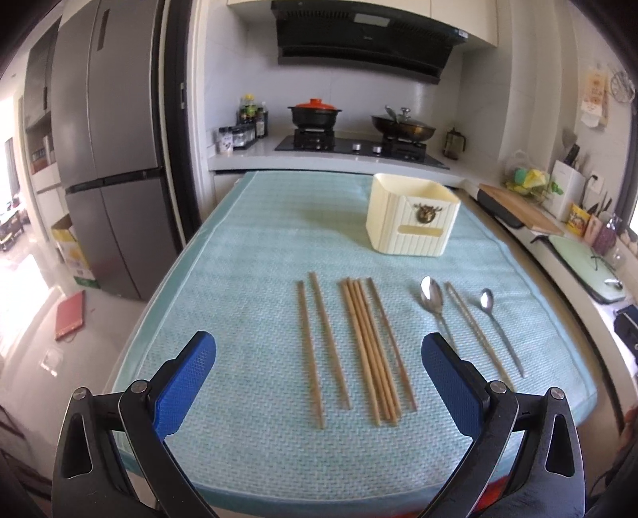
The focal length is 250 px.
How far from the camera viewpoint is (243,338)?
0.972ft

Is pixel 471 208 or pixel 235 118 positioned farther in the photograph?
pixel 235 118

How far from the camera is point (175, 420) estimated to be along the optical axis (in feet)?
0.208

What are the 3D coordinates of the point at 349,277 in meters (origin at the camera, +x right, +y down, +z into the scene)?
(0.053, 0.022, 0.403)

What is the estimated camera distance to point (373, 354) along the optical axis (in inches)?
11.16

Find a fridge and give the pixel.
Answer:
(108,159)

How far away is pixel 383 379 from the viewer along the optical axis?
0.255 meters

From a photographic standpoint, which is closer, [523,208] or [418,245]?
[418,245]

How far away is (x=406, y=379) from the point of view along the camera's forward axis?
0.838 feet

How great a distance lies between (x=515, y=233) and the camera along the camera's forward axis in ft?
1.810

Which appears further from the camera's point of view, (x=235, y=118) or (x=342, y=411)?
(x=235, y=118)

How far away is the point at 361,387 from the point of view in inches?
9.84

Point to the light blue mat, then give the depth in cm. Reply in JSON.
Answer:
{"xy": [259, 247], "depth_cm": 45.9}

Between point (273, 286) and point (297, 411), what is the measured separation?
20.0cm

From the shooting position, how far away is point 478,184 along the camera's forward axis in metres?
0.770

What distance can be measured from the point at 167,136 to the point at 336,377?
909 millimetres

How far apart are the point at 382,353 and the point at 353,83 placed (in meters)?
1.361

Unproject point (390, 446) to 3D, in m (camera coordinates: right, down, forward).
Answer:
(0.074, 0.184, 0.190)

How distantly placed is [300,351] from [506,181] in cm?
117.9
